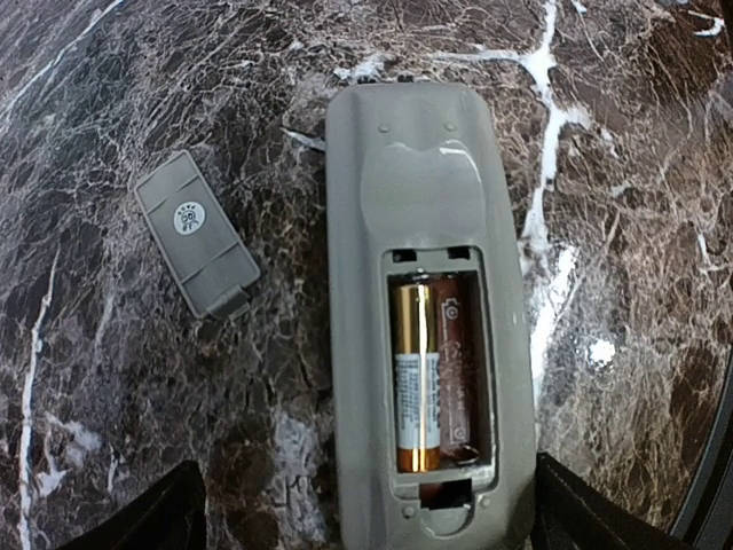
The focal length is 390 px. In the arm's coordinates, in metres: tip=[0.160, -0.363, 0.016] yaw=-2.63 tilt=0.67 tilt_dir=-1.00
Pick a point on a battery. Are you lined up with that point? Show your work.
Battery: pixel (414, 303)
Where the gripper would land if lowered vertically: (366, 484)
Gap right in the image: about 0.012 m
Gap up in the image: about 0.046 m
Image right, in the arm's axes = (cos(yaw), sin(yaw)) = (cos(-2.63), sin(-2.63)) = (-0.872, -0.490)
Image up, in the arm's axes = (-sin(yaw), cos(yaw)) = (0.490, -0.872)
Move = gap right * image right + gap up * image up = 0.012 * (-0.872, -0.490) + 0.046 * (0.490, -0.872) = (0.012, -0.046) m
New position = tip + move = (0.160, -0.363) + (0.012, -0.046) = (0.172, -0.409) m
Length of the move = sqrt(0.012^2 + (-0.046)^2) = 0.048 m
Lined up (within 0.02 m)? 0.048 >= 0.02, so no
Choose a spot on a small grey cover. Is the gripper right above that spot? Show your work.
Small grey cover: pixel (210, 262)
Where the gripper would land if lowered vertically: (366, 484)
Gap right in the image: about -0.045 m
Gap up in the image: about 0.062 m
Image right, in the arm's axes = (cos(yaw), sin(yaw)) = (cos(-2.63), sin(-2.63)) = (-0.872, -0.490)
Image up, in the arm's axes = (-sin(yaw), cos(yaw)) = (0.490, -0.872)
Move = gap right * image right + gap up * image up = -0.045 * (-0.872, -0.490) + 0.062 * (0.490, -0.872) = (0.070, -0.032) m
New position = tip + move = (0.160, -0.363) + (0.070, -0.032) = (0.230, -0.395) m
Length of the move = sqrt(0.070^2 + (-0.032)^2) = 0.077 m
Lined up (within 0.02 m)? 0.077 >= 0.02, so no
